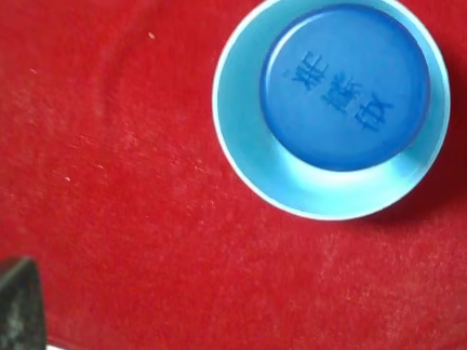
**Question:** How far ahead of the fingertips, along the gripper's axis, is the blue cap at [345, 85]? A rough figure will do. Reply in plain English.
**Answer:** The gripper's remaining advance to be level with the blue cap at [345, 85] is 0.08 m.

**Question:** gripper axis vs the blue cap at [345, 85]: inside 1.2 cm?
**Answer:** No

